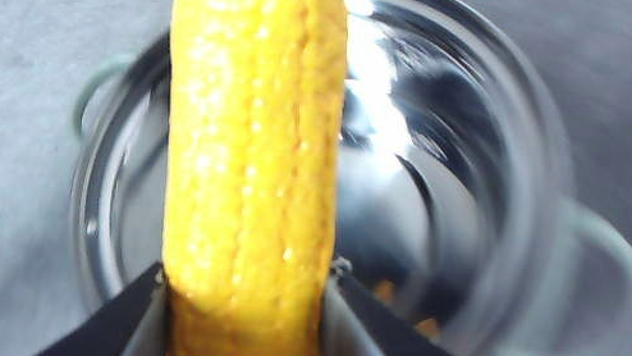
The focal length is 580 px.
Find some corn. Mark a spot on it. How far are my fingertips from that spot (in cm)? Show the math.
Where the fingertips would meet: pixel (251, 275), depth: about 13.4 cm
Corn: pixel (253, 115), depth: about 10.8 cm
Ahead = object depth - fingertip depth = 10.8 - 13.4 = -2.6 cm
Right of the fingertips: about 0.0 cm
Down from the fingertips: about -3.5 cm
Distance = sqrt(ahead^2 + right^2 + down^2) = sqrt((-2.6)^2 + 0.0^2 + (-3.5)^2) = 4.4 cm
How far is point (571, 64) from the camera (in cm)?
39.1
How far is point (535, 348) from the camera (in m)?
0.33
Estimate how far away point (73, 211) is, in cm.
30.5
